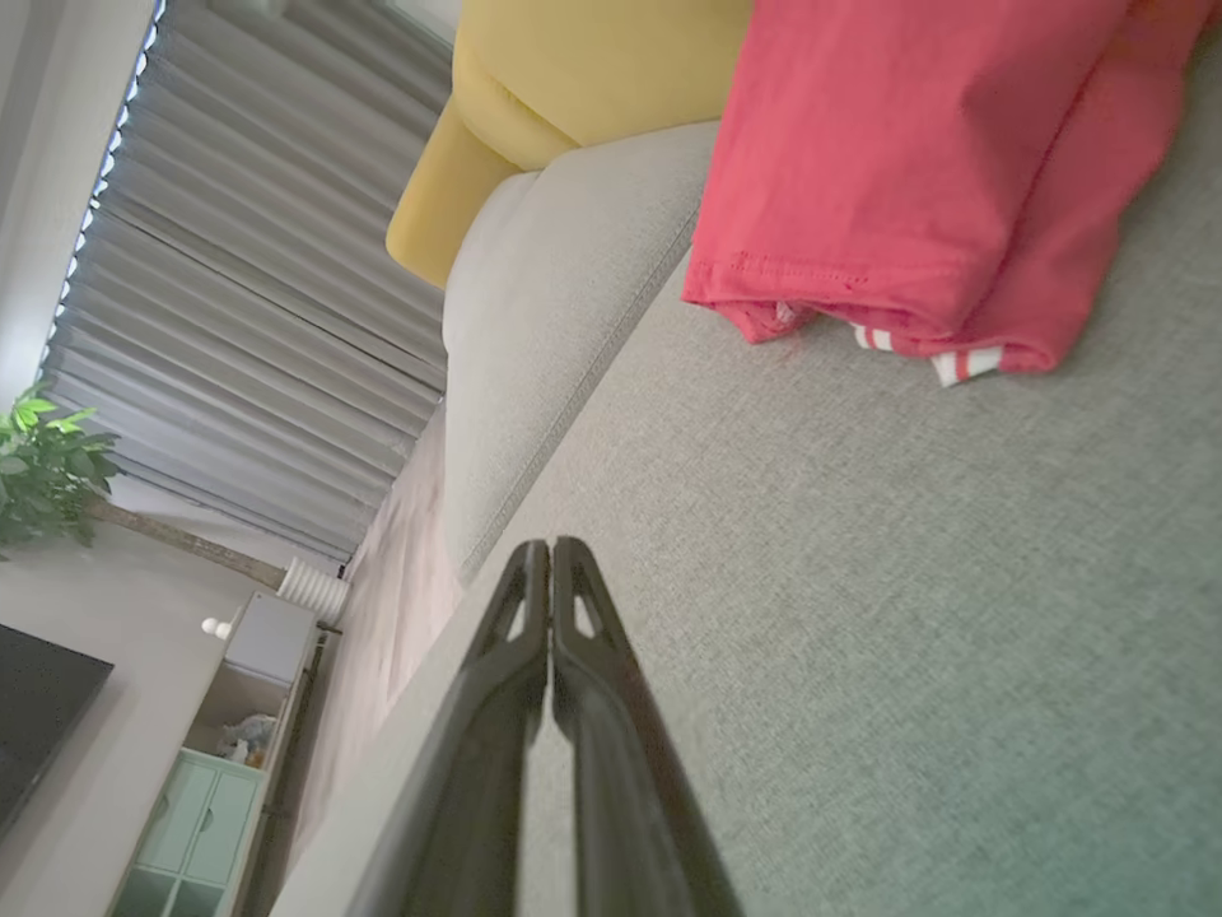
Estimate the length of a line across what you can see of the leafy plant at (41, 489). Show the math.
Actual size ≈ 65.3 cm
Opposite edges: (6, 411), (64, 539)
Size in pixels = √((64 - 6)² + (539 - 411)²) = 141 px
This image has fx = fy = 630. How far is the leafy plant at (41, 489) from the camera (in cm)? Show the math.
Depth = focal length × actual size / size in pixels = 630 × 65.3 / 141 = 291.8 cm
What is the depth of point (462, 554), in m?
0.676
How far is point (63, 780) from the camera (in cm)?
217.7
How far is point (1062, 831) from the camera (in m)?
0.111
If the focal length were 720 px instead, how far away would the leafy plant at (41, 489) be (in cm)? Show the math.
Depth = focal length × actual size / size in pixels = 720 × 65.3 / 141 = 333.4 cm
